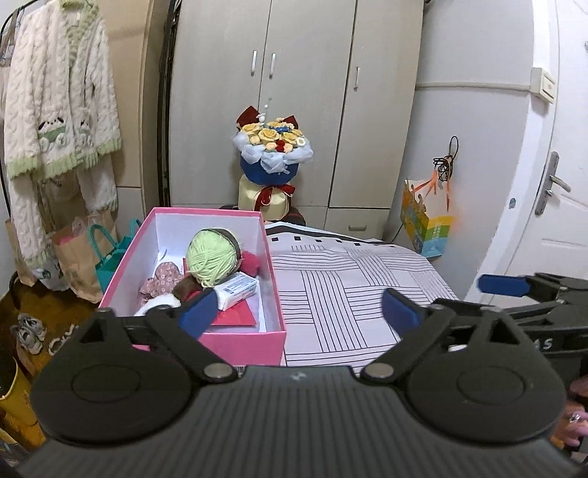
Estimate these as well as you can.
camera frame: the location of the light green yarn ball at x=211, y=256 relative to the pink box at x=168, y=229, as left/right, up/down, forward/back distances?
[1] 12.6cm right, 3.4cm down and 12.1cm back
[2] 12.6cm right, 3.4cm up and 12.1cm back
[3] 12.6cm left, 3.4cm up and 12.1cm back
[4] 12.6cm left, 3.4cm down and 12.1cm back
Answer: [1] 12.6cm right, 3.4cm down and 12.1cm back
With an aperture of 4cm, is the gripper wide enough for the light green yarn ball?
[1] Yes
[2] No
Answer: [2] No
